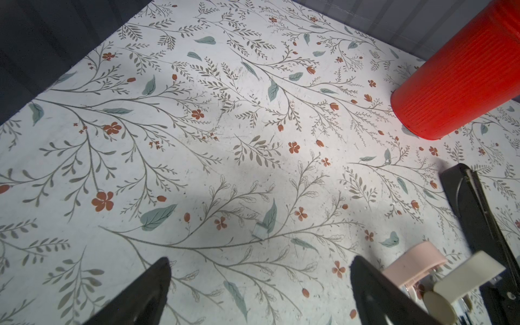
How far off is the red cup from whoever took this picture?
around 8.8 inches
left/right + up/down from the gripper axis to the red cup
10.1 inches right / 2.9 inches up
